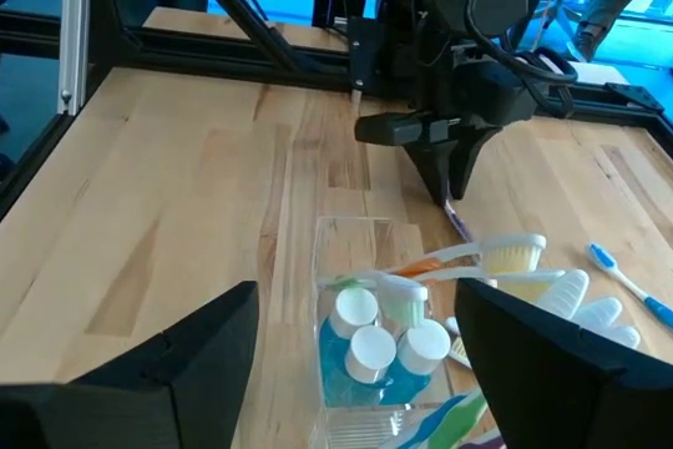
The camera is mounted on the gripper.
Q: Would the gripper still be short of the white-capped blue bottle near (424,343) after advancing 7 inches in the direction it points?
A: No
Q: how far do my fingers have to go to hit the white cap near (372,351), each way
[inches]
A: 0.5 inches right / 2.8 inches down / 2.6 inches forward
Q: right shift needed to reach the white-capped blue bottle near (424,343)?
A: Yes
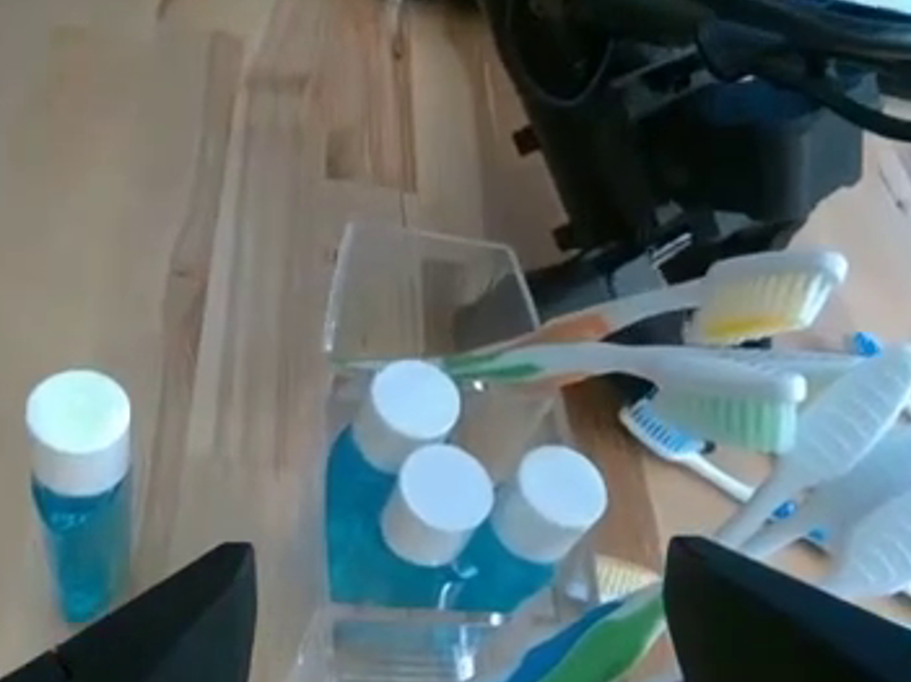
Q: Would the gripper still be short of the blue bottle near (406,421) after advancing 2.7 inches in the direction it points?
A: Yes
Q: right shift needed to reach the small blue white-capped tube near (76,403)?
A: No
